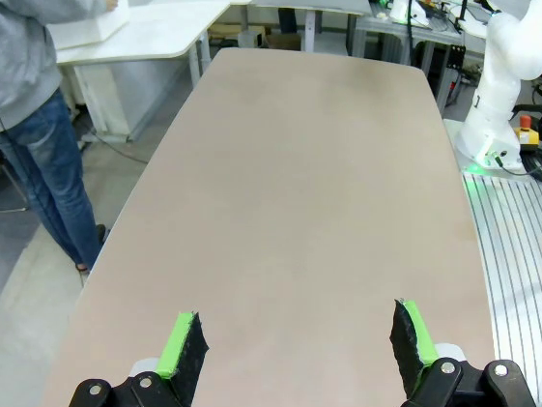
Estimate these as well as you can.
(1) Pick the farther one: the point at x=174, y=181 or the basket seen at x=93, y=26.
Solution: It's the basket seen at x=93, y=26.
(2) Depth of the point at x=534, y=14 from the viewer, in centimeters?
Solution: 52.6 centimeters.
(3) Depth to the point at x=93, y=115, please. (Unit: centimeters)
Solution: 215.8 centimeters or so.
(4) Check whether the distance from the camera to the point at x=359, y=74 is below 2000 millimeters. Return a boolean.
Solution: True
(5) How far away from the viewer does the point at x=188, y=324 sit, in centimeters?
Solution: About 11.7 centimeters from the camera.
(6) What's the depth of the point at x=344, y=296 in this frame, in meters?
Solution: The point at x=344, y=296 sits about 0.461 meters away.
